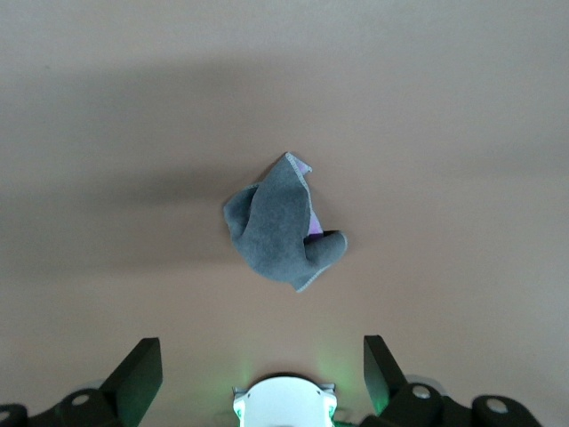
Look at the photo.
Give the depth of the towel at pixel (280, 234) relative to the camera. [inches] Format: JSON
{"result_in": 15.6}
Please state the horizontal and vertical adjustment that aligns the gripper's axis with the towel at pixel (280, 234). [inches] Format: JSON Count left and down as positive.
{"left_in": -0.2, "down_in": -0.4}
